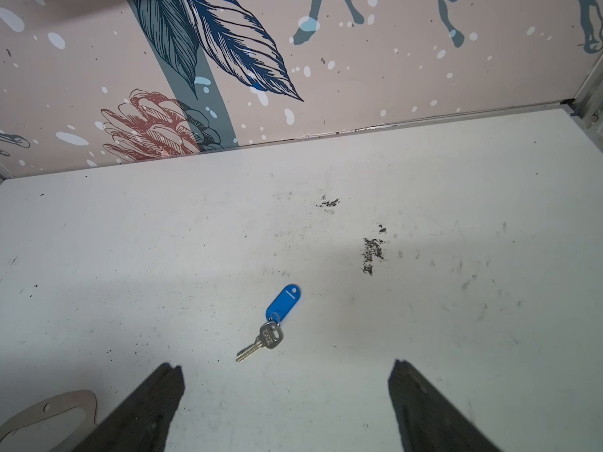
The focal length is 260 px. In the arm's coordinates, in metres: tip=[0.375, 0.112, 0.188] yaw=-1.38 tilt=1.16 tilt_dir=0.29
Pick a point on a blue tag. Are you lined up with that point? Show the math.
Blue tag: at (290, 295)
Going straight down, the gripper lands at: (328, 420)
Gap right in the picture ≈ -0.029 m
Gap up in the picture ≈ 0.112 m
Picture right, in the arm's axes = (cos(yaw), sin(yaw)) = (cos(-1.38), sin(-1.38)) = (0.190, -0.982)
Picture up, in the arm's axes = (-sin(yaw), cos(yaw)) = (0.982, 0.190)
Move = gap right * picture right + gap up * picture up = -0.029 * (0.190, -0.982) + 0.112 * (0.982, 0.190) = (0.104, 0.050) m
New position = tip + move = (0.375, 0.112) + (0.104, 0.050) = (0.479, 0.162) m
Distance to move = sqrt(0.104^2 + 0.050^2) = 0.115 m
Lined up (within 0.02 m)? 0.115 >= 0.02, so no
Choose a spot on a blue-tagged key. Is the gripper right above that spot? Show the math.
Blue-tagged key: at (269, 336)
Going straight down, the gripper lands at: (328, 420)
Gap right in the picture ≈ -0.054 m
Gap up in the picture ≈ 0.070 m
Picture right, in the arm's axes = (cos(yaw), sin(yaw)) = (cos(-1.38), sin(-1.38)) = (0.190, -0.982)
Picture up, in the arm's axes = (-sin(yaw), cos(yaw)) = (0.982, 0.190)
Move = gap right * picture right + gap up * picture up = -0.054 * (0.190, -0.982) + 0.070 * (0.982, 0.190) = (0.058, 0.066) m
New position = tip + move = (0.375, 0.112) + (0.058, 0.066) = (0.433, 0.178) m
Distance to move = sqrt(0.058^2 + 0.066^2) = 0.088 m
Lined up (within 0.02 m)? 0.088 >= 0.02, so no
